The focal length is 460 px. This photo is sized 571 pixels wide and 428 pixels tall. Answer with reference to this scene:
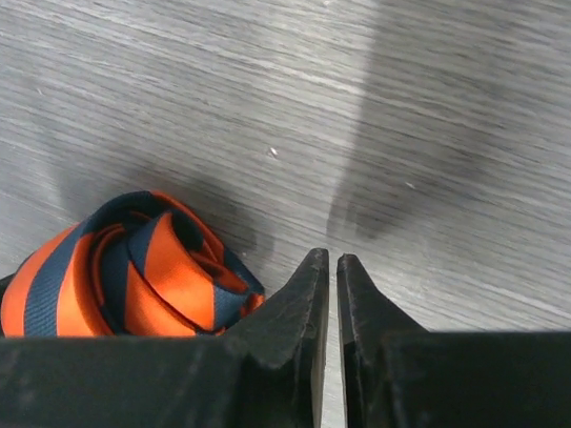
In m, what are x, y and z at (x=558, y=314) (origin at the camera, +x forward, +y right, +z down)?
(0.133, 0.086, 0.032)

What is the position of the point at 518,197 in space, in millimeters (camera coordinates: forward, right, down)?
(117, 64, -5)

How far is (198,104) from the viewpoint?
0.487 ft

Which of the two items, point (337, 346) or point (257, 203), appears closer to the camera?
point (257, 203)

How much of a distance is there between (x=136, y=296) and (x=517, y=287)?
122 mm

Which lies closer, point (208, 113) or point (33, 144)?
point (208, 113)

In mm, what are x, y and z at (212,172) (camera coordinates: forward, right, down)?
(164, -25, -14)

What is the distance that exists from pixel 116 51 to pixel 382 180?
0.307 ft

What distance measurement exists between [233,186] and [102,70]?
5.7 centimetres

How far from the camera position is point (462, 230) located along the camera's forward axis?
0.132 meters

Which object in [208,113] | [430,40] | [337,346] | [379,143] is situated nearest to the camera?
[430,40]

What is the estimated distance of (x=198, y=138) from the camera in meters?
0.157

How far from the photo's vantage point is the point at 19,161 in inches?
8.36

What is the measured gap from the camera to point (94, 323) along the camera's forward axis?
0.149 metres

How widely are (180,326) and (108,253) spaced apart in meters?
0.035

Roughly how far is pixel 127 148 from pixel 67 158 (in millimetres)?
35

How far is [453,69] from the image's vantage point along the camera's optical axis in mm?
106

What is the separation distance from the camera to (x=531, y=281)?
0.131 metres

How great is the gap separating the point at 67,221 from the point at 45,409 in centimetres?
21.1

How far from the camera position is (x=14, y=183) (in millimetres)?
226

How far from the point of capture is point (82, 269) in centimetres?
15.2

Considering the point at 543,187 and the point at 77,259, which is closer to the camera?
the point at 543,187

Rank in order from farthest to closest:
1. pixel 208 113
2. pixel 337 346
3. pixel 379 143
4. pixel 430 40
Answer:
pixel 337 346 → pixel 208 113 → pixel 379 143 → pixel 430 40
